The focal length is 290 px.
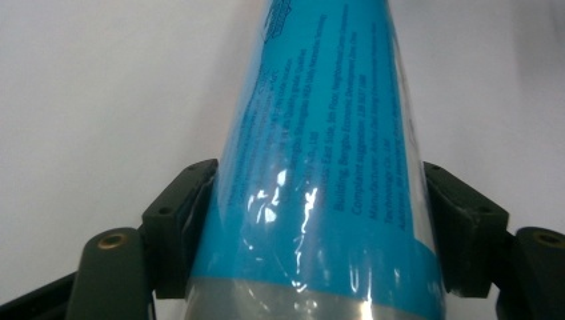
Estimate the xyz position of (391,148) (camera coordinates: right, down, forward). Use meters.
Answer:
(0.025, -0.003, 0.067)

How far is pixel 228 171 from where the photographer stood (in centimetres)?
7.0

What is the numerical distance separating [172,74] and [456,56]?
0.570 ft

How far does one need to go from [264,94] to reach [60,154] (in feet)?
0.354

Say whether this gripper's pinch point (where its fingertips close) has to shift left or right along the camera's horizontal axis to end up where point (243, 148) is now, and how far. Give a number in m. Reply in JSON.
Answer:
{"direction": "left", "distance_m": 0.019}

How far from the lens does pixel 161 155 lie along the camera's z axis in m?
0.129

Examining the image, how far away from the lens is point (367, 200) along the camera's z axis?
0.224 feet

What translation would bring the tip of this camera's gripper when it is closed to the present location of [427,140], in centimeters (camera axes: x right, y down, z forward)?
(6.2, -1.7, 3.0)

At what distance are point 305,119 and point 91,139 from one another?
113mm

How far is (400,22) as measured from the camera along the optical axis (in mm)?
200

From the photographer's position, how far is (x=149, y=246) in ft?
0.221

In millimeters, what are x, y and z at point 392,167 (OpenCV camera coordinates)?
(24, 2, 65)

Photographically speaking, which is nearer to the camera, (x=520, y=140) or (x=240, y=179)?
(x=240, y=179)

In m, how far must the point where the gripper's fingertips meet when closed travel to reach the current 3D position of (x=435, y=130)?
0.080

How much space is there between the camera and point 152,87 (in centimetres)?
15.2

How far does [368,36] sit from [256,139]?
0.045 m

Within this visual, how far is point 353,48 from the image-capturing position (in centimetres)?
7.7

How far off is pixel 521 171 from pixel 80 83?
0.225 metres

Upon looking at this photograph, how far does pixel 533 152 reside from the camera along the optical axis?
0.468ft

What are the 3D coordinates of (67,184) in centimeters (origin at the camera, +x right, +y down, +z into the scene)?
(-8.9, 1.0, 11.8)

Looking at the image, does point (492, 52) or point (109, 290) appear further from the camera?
point (492, 52)

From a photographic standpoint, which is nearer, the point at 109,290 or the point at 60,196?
the point at 109,290

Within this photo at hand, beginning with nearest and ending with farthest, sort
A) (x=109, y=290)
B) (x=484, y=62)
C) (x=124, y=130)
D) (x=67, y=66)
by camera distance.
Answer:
(x=109, y=290) → (x=124, y=130) → (x=67, y=66) → (x=484, y=62)

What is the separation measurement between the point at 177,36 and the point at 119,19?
4.3cm

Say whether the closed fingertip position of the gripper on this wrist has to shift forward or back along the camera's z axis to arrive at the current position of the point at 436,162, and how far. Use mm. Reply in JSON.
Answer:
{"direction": "forward", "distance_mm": 23}

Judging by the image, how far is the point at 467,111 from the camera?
0.512 feet

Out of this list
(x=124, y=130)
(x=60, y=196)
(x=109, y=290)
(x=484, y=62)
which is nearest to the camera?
(x=109, y=290)
